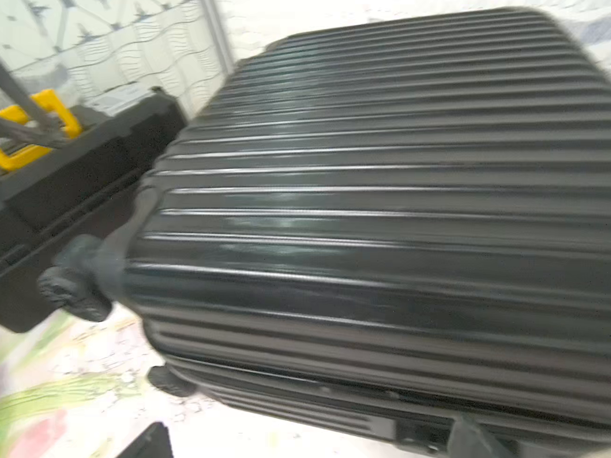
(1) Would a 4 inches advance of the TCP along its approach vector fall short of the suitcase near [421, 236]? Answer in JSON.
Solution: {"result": false}
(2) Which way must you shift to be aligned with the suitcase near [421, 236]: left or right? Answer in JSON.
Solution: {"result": "right"}
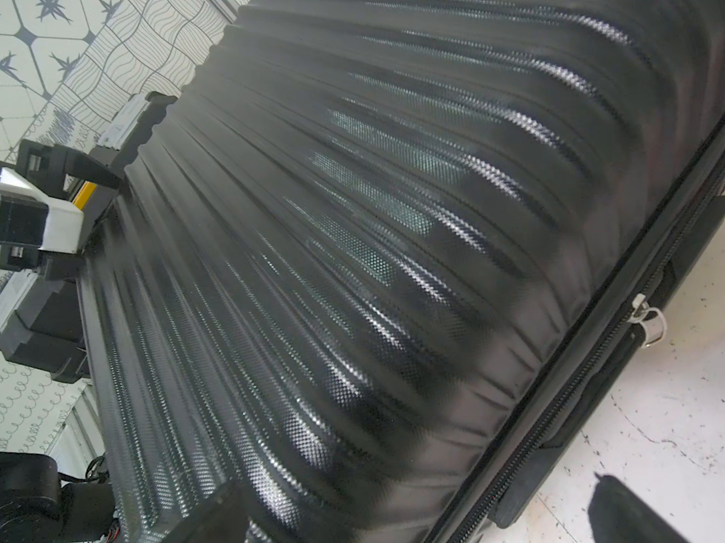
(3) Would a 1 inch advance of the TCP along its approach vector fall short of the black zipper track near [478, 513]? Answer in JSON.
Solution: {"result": true}
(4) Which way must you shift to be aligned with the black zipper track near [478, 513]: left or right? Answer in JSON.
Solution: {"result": "right"}
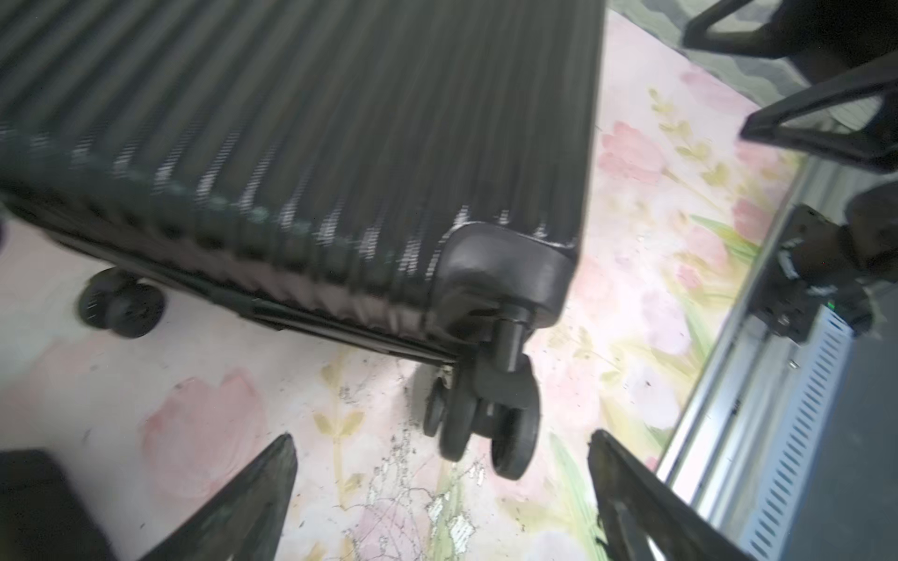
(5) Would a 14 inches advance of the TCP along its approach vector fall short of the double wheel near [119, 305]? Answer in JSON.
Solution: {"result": false}
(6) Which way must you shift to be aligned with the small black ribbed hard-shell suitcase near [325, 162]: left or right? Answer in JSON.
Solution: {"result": "left"}
